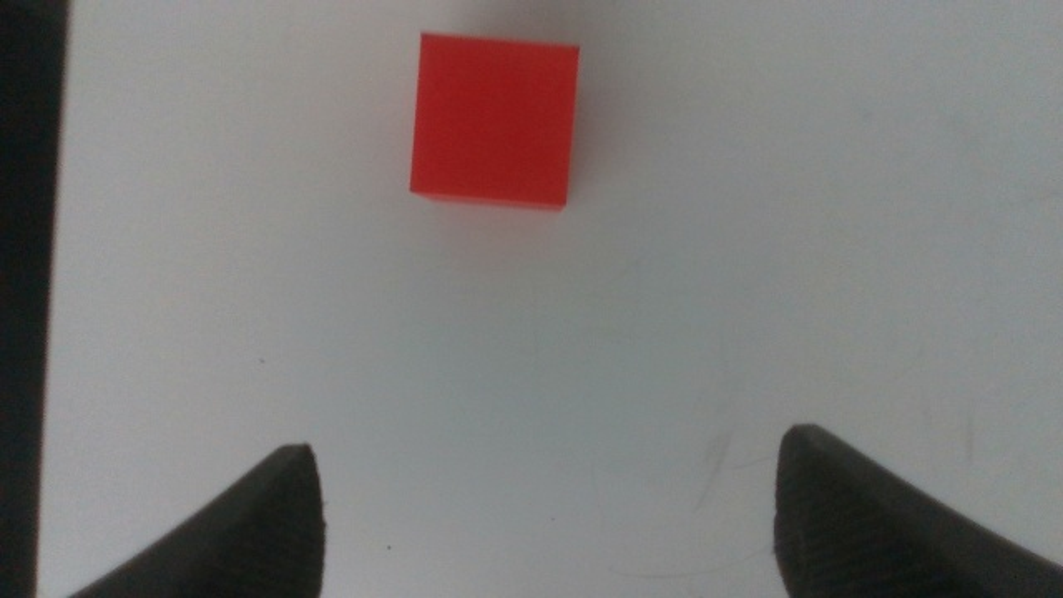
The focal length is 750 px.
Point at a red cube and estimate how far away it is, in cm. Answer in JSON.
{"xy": [495, 115], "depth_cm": 22.7}
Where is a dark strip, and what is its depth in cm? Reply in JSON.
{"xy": [25, 299], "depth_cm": 28.4}
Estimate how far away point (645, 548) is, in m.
0.291
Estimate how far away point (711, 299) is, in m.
0.289
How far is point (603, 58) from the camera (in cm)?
28.6
